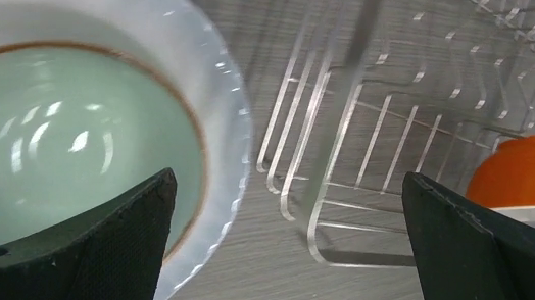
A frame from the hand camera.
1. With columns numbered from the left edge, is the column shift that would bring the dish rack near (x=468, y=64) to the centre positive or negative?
negative
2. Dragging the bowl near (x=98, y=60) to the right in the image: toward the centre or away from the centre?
toward the centre
